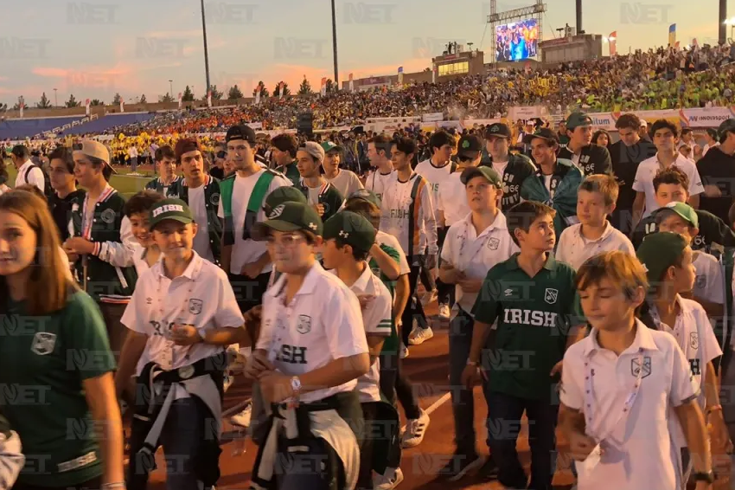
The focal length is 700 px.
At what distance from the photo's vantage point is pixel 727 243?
5.54 metres

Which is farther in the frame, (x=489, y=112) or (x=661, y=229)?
(x=489, y=112)

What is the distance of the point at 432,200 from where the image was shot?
784cm

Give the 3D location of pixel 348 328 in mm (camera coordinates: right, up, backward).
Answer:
(-85, -372, -3139)

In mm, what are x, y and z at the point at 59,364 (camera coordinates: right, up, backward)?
(-1222, -473, -2733)

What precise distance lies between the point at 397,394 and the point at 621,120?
5.86 meters

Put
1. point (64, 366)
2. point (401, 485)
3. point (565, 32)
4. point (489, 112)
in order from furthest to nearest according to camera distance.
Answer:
point (565, 32) → point (489, 112) → point (401, 485) → point (64, 366)

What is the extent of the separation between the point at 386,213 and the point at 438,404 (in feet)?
7.13

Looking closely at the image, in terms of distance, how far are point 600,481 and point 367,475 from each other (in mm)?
1471

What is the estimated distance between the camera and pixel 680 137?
39.5 feet

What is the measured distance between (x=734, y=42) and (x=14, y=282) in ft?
128

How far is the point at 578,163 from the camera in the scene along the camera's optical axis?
8693 millimetres

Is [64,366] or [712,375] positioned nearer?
[64,366]

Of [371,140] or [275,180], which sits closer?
[275,180]

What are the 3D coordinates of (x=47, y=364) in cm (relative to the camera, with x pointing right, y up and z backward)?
(-127, -47, -272)

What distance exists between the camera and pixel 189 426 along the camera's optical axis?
11.8 feet

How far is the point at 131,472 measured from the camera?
384cm

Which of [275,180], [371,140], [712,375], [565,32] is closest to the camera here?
[712,375]

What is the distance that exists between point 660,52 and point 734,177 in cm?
3391

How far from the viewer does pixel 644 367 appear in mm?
2959

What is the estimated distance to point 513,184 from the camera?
302 inches

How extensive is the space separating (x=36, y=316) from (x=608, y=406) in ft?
7.76

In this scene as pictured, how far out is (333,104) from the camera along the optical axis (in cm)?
5943
